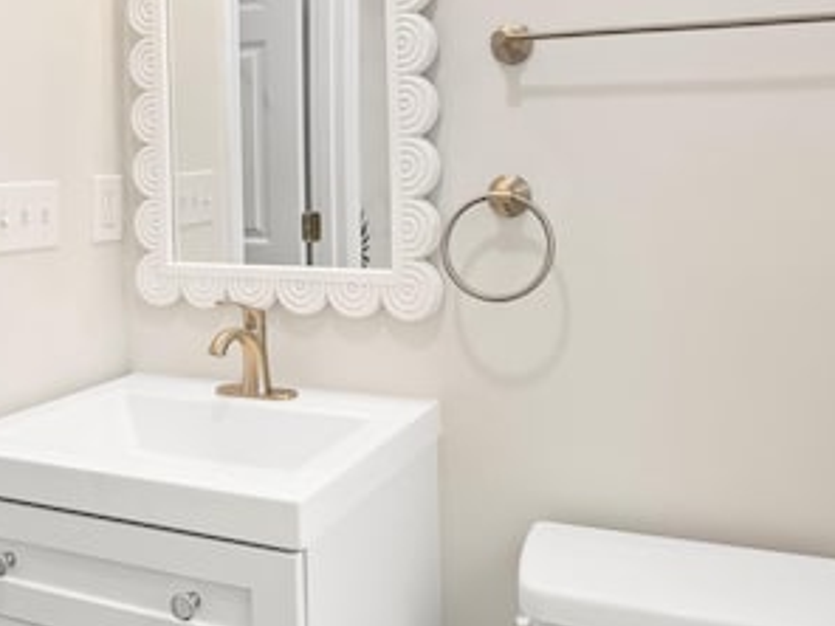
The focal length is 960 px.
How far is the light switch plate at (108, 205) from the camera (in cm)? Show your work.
Edge pixels: (108, 174), (108, 243)
True size ≈ 13.2 cm
Size in pixels = 243 - 174 = 69 px
Depth = focal length × true size / size in pixels = 960 × 13.2 / 69 = 183.7 cm
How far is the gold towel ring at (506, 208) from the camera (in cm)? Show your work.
Edge pixels: (499, 175), (498, 305)
True size ≈ 20.6 cm
Size in pixels = √((499 - 498)² + (305 - 175)²) = 130 px
Depth = focal length × true size / size in pixels = 960 × 20.6 / 130 = 152.1 cm
